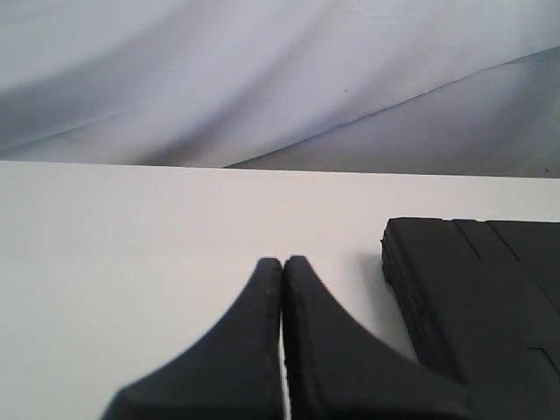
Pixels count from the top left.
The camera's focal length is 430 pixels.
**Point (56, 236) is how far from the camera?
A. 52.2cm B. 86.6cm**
A

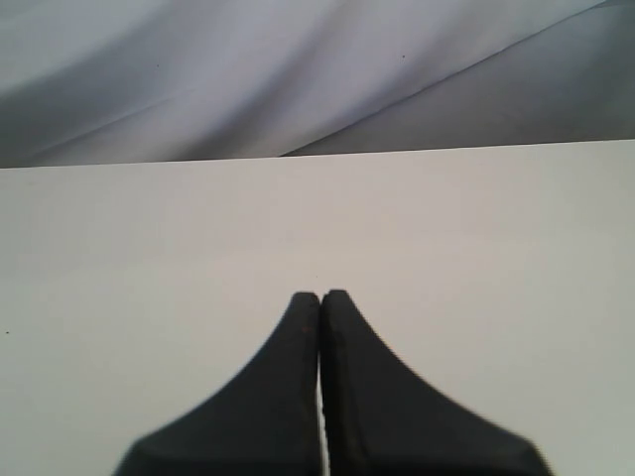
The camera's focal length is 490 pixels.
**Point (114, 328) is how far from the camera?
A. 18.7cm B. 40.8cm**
B

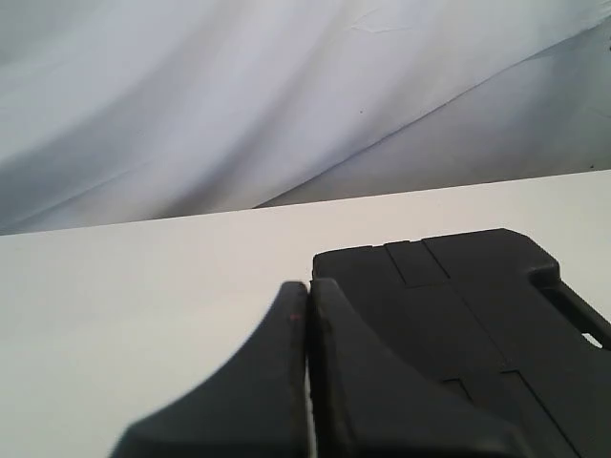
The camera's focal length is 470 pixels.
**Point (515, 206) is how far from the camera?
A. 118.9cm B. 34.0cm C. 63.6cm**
C

